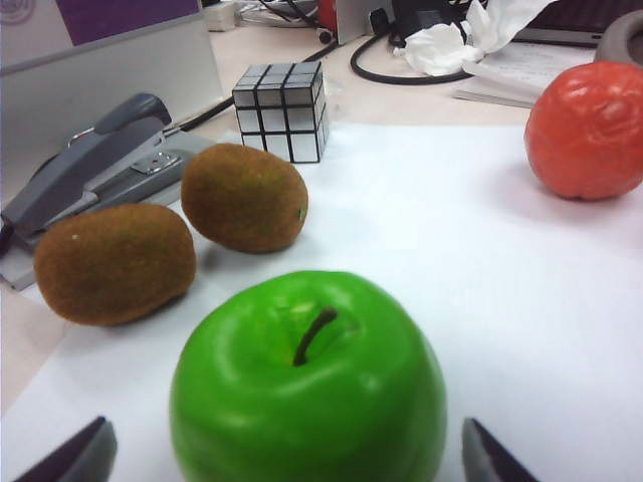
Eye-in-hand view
First claim: the silver mirrored cube at column 279, row 99 is closer to the camera than the apple at column 308, row 381. Second claim: the apple at column 308, row 381 is closer to the camera than the silver mirrored cube at column 279, row 99. Which should be accepted, the first claim or the second claim? -> The second claim
Moving a pointer leftward across the image, is the apple at column 308, row 381 reached after the grey stapler at column 128, row 160? -> No
Suppose a cable pulls the apple at column 308, row 381 and the grey stapler at column 128, row 160 toward the lens at the same speed. Does the apple at column 308, row 381 arrive first? -> Yes
A person facing toward the camera: which side of the apple at column 308, row 381 is the grey stapler at column 128, row 160 on for them, left or right? -> Right
